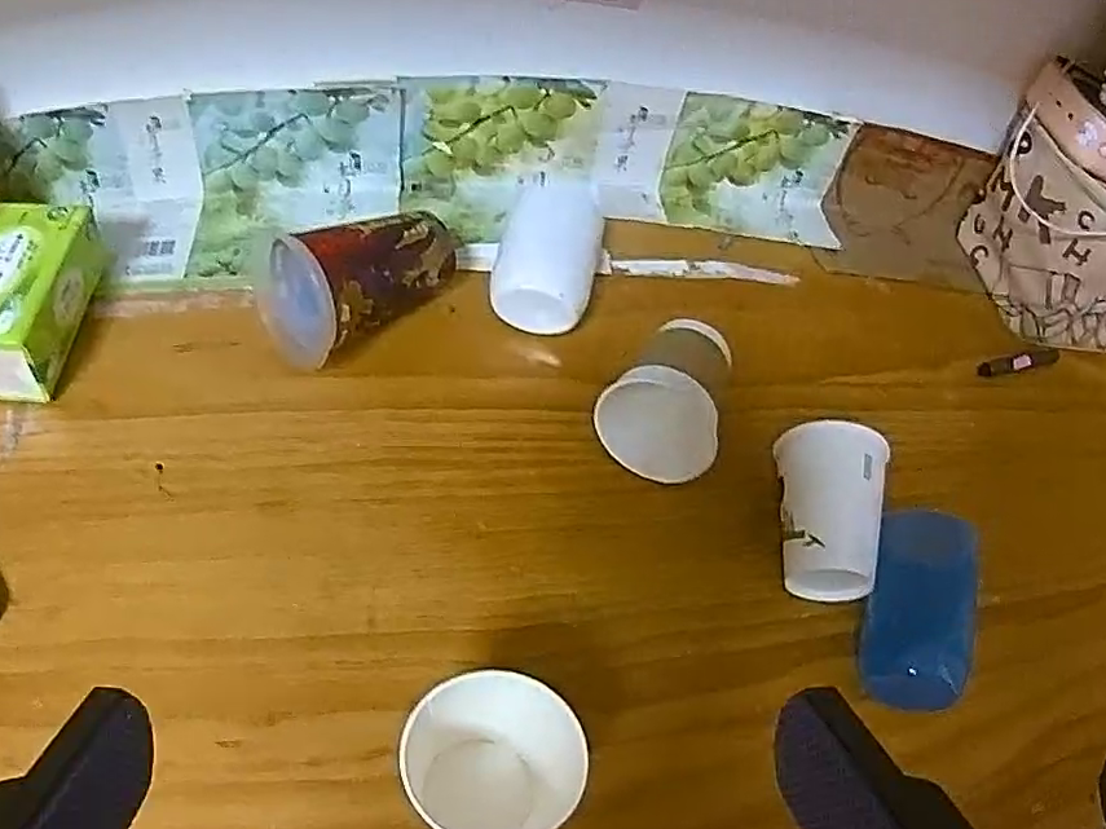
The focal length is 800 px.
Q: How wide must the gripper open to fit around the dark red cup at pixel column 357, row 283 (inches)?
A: 2.8 inches
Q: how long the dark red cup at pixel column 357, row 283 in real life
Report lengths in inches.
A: 5.0 inches
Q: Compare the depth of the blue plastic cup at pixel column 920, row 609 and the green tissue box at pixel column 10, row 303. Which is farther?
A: The green tissue box
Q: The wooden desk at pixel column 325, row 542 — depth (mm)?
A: 427 millimetres
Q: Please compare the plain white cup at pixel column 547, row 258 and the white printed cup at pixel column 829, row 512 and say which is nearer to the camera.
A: The white printed cup
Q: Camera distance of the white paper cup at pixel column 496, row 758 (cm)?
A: 30.8 centimetres
